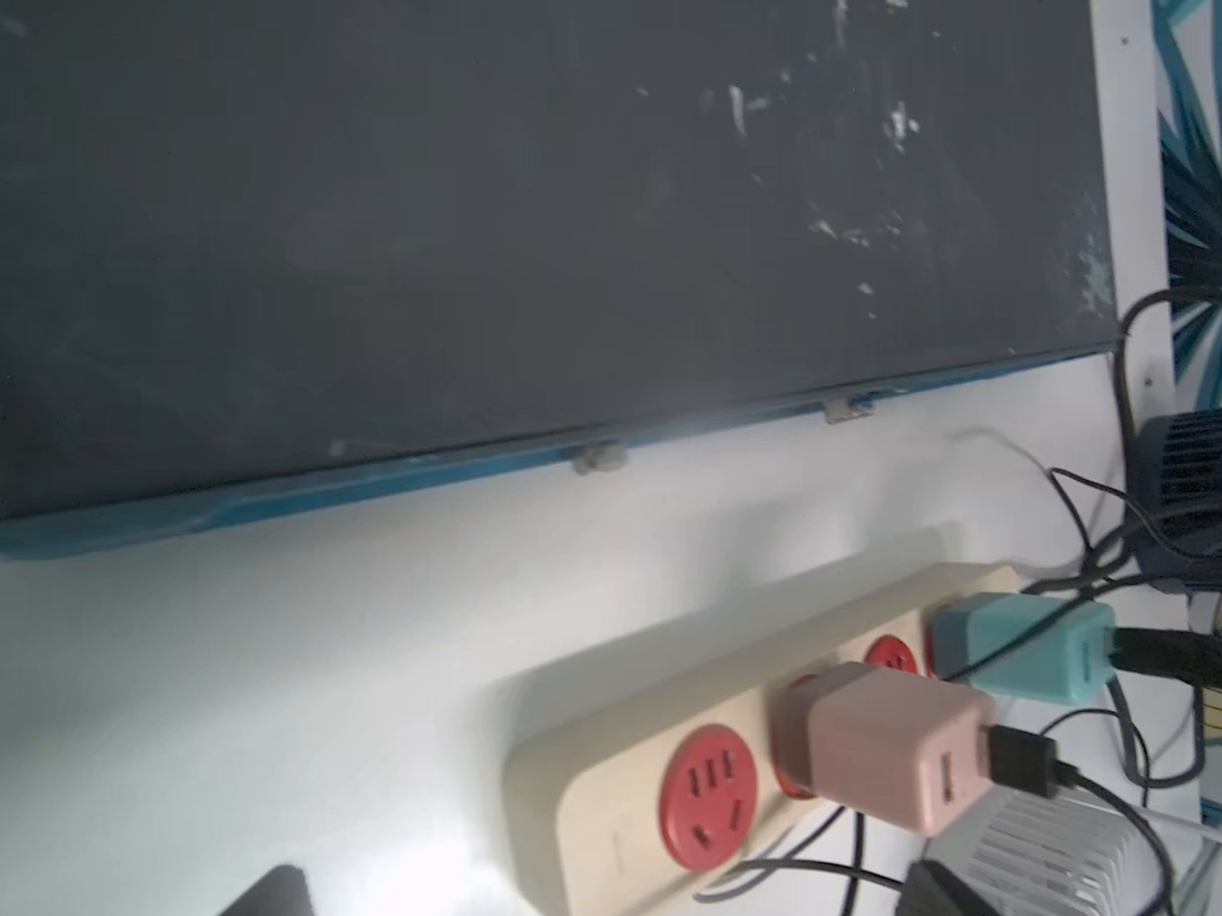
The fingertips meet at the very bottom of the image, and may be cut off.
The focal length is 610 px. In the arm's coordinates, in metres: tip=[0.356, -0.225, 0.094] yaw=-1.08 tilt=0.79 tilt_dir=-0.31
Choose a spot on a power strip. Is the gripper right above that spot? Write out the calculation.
Power strip: at (588, 878)
Going straight down, the gripper lands at: (430, 763)
Offset right in the image ≈ 0.029 m
Offset up in the image ≈ -0.024 m
Image right, in the arm's axes = (cos(yaw), sin(yaw)) = (cos(-1.08), sin(-1.08)) = (0.471, -0.882)
Image up, in the arm's axes = (-sin(yaw), cos(yaw)) = (0.882, 0.471)
Move = offset right × image right + offset up × image up = 0.029 × (0.471, -0.882) + (-0.024) × (0.882, 0.471) = (-0.008, -0.037) m
Target = tip + move = (0.356, -0.225) + (-0.008, -0.037) = (0.348, -0.262) m
Distance to move = √((-0.008)² + (-0.037)²) = 0.038 m
Lined up (within 0.02 m)? 0.038 ≥ 0.02, so no
